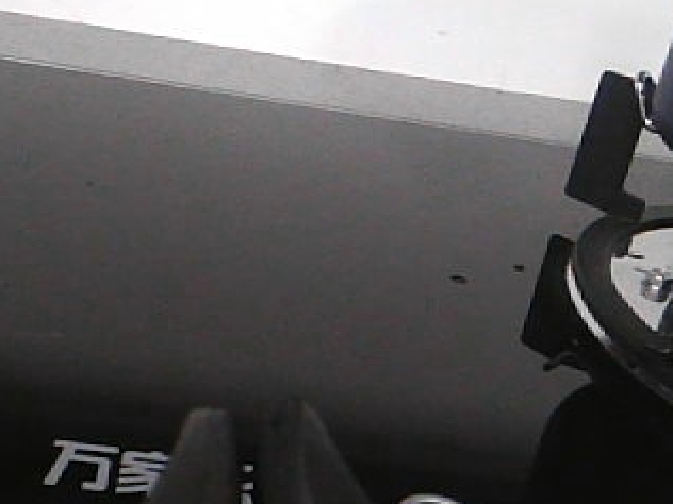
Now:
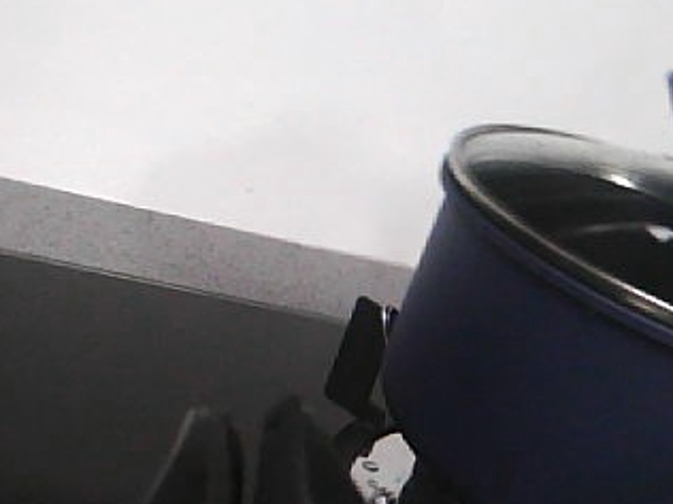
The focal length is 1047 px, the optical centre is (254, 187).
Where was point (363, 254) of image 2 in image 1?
[571, 98]
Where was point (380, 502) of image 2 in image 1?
[653, 287]
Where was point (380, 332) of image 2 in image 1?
[634, 107]
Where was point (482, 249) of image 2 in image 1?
out of view
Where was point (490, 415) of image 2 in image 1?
out of view
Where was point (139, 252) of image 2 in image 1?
[331, 95]
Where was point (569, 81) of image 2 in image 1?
out of view
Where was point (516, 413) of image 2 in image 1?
out of view
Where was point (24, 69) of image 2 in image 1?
out of view
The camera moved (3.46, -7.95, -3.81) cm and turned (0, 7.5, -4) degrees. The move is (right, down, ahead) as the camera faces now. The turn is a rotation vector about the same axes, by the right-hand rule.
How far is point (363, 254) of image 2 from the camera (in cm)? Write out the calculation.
Match in image 1: (571, 98)
Lens distortion: small
With the camera's turn undone = (571, 98) rotated by (0, -7.5, 4) degrees = (432, 118)
Parallax in y = 118 − 254 = -136 px
Pixels from centre = 118 − 187 = -69 px
Depth = (focal length × move down − pixels from centre × move ahead) ÷ parallax = (1047 × (-7.95) − (-69) × (-3.81)) ÷ (-136) = (-8323.65 − 262.89) ÷ (-136) = -8586.54 ÷ (-136) = 63.1 cm
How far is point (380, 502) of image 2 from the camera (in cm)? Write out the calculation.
Match in image 1: (653, 287)
Lens distortion: small
With the camera's turn undone = (653, 287) rotated by (0, -7.5, 4) degrees = (495, 305)
Parallax in y = 305 − 502 = -197 px
Pixels from centre = 305 − 187 = 118 px
Depth = (focal length × move down − pixels from centre × move ahead) ÷ parallax = (1047 × (-7.95) − 118 × (-3.81)) ÷ (-197) = (-8323.65 − (-449.58)) ÷ (-197) = -7874.07 ÷ (-197) = 40.0 cm
